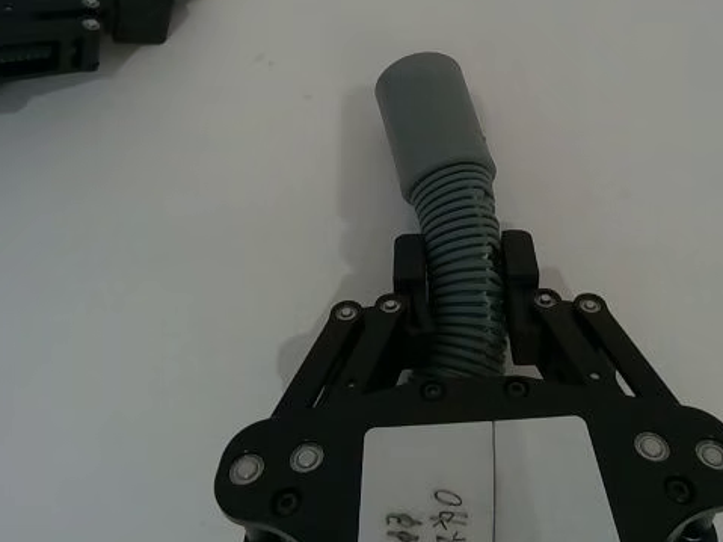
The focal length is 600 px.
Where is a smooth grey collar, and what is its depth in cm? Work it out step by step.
Pixel: (427, 112)
Opposite edges: (387, 133), (474, 109)
Span in the image = √((474 − 387)² + (133 − 109)²) = 90 px
Actual span ≈ 2.6 cm
Depth = focal length × actual span ÷ span in the image = 600 × 2.6 ÷ 90 = 17.3 cm
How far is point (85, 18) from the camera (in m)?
0.17
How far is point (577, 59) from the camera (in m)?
0.19
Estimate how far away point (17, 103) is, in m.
0.18
